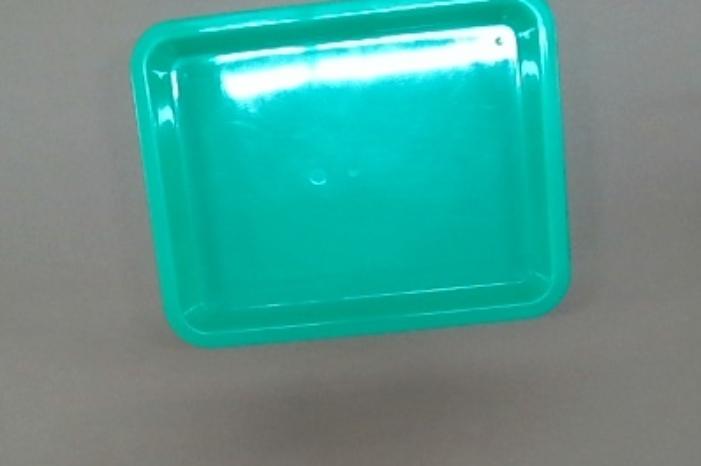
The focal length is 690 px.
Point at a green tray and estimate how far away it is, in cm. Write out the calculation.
Location: (353, 157)
Edge pixels: (149, 189), (561, 145)
Size in the image = √((561 - 149)² + (189 - 145)²) = 414 px
Real size ≈ 32.8 cm
Distance from the camera = focal length × real size / size in the image = 690 × 32.8 / 414 = 54.7 cm
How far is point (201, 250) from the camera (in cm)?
58.0
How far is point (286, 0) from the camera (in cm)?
55.3
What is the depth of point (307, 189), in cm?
57.3
